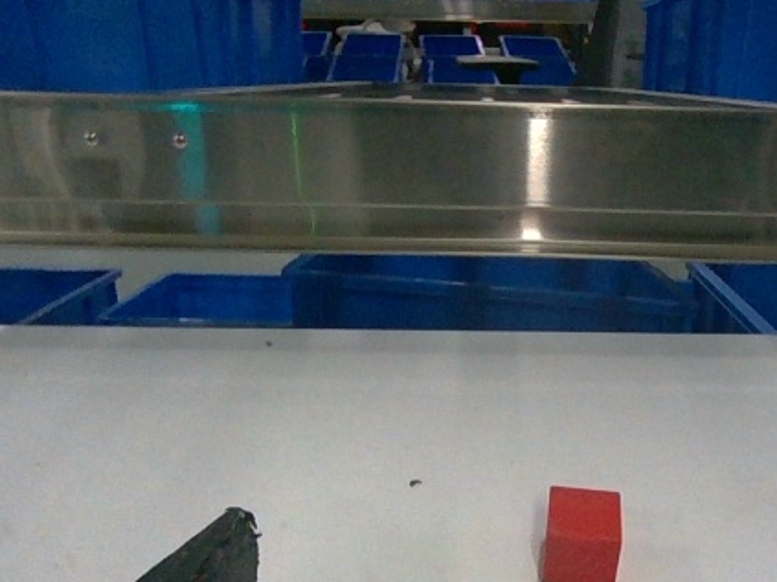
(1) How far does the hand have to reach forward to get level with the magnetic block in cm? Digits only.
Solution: 17.2
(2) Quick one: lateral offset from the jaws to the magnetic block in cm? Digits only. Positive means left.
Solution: -2.6
